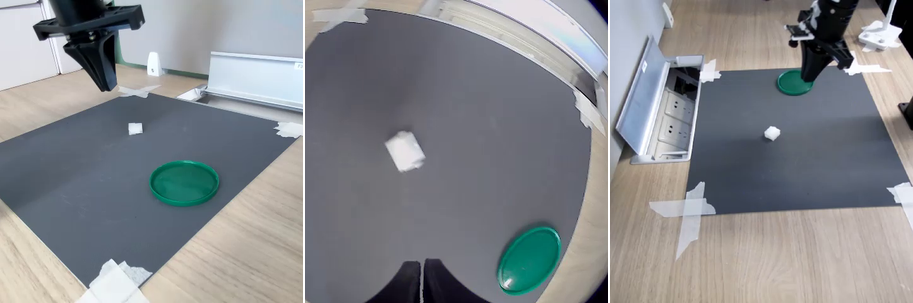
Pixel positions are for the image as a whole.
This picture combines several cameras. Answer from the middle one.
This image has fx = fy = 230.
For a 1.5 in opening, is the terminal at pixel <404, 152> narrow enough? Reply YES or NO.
YES

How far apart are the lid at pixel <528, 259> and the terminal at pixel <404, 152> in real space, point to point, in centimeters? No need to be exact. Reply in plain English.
A straight line from the lid at pixel <528, 259> to the terminal at pixel <404, 152> would be 17 cm long.

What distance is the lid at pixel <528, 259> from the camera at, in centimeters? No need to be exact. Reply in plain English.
The camera is separated from the lid at pixel <528, 259> by 18 cm.

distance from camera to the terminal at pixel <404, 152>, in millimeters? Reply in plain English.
The distance from the camera to the terminal at pixel <404, 152> is 184 mm.

